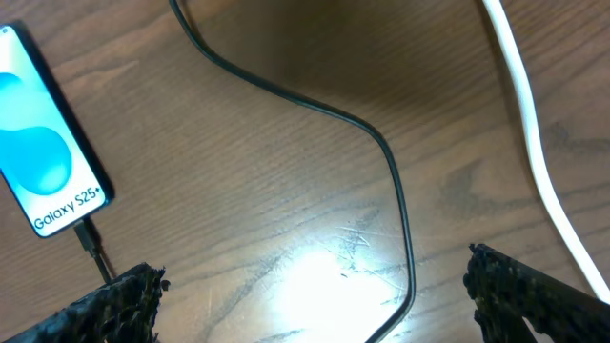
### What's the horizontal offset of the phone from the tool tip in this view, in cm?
19.5 cm left

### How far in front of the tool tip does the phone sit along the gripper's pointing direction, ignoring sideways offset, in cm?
14.3 cm

